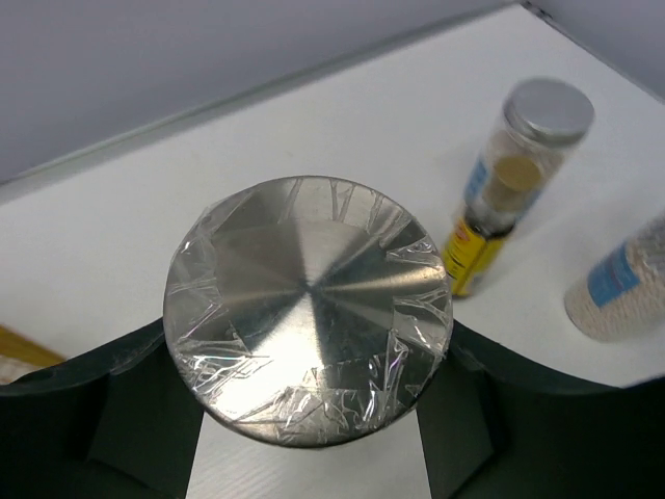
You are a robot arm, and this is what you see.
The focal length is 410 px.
What's the actual width across the taped silver lid seen at (308, 306)? (Unit: inches) Answer in JSON.
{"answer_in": 2.8}
Say the depth of the taped silver lid seen at (308, 306). (Unit: inches) Answer in JSON.
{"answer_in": 3.9}
